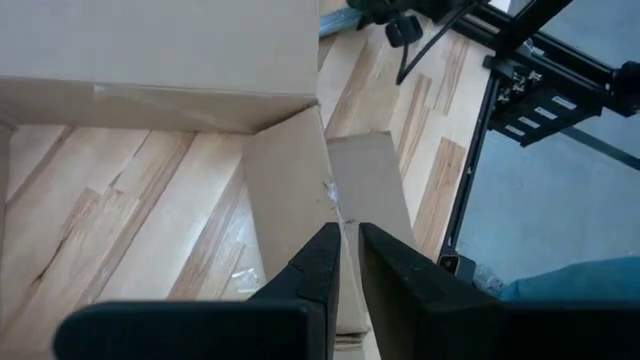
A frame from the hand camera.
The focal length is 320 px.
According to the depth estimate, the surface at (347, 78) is 51.9 cm from the camera.
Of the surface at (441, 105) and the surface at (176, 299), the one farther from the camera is the surface at (441, 105).
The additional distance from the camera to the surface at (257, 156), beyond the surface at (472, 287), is 37.1 cm.
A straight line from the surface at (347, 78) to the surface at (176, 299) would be 39.9 cm long.
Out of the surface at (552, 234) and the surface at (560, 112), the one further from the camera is the surface at (552, 234).
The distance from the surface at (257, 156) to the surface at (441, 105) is 31.8 cm.
